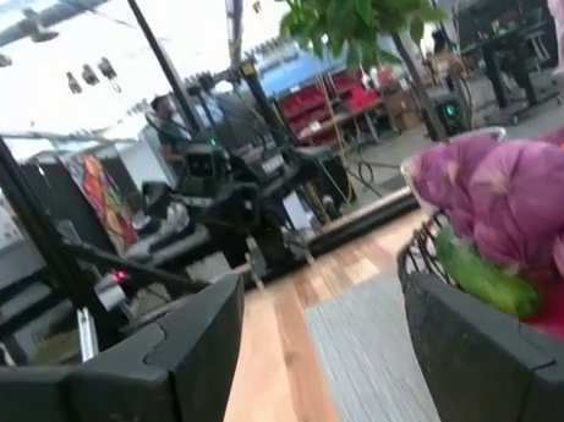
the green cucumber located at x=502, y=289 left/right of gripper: right
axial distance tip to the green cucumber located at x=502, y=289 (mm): 129
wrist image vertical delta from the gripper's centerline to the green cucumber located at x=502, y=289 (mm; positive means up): -75
